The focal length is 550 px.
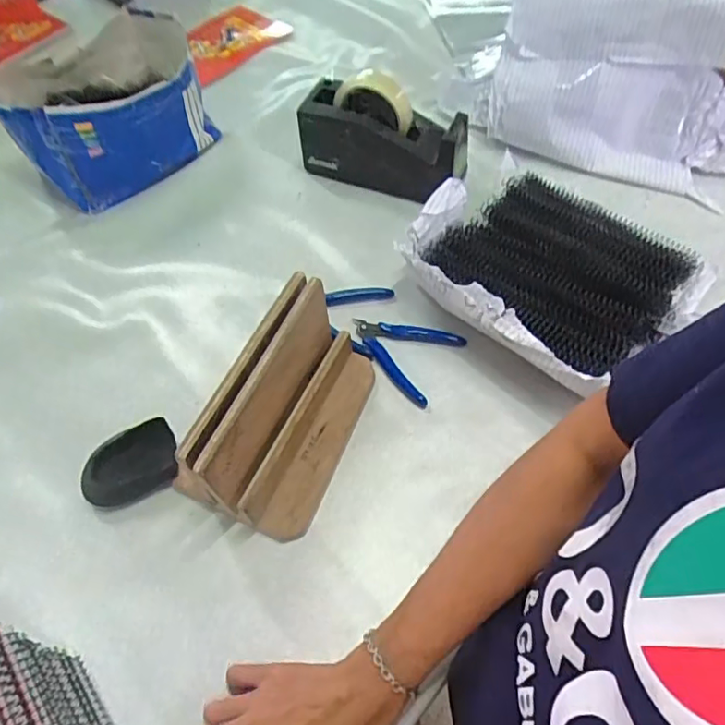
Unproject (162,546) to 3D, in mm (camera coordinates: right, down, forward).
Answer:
(-178, 163, 483)

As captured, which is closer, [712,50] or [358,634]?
[358,634]

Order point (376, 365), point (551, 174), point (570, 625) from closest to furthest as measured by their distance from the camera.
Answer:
point (570, 625), point (376, 365), point (551, 174)

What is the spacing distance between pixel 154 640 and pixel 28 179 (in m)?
0.596

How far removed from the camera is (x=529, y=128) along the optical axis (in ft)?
2.239

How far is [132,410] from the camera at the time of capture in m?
0.547

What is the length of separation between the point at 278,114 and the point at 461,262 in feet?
1.226

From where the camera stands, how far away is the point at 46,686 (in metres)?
0.356

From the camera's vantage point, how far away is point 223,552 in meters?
0.478

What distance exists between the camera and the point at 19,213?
0.676m

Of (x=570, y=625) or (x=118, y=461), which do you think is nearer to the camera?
(x=570, y=625)

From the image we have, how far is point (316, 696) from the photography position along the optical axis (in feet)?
1.258

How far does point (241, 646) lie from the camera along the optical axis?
1.465ft

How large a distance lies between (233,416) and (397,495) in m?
0.174

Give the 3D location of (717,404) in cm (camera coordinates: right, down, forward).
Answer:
(15.5, 1.9, 24.5)

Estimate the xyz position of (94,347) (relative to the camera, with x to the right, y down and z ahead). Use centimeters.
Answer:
(-28.8, -1.6, 58.2)

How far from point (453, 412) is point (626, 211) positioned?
328mm

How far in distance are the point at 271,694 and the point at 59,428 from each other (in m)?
0.321

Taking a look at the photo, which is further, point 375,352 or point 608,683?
point 375,352

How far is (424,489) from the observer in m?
0.507

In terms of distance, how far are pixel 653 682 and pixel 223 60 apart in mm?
928

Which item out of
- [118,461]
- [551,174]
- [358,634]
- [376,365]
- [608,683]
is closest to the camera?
[608,683]

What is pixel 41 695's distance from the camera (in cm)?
34.1
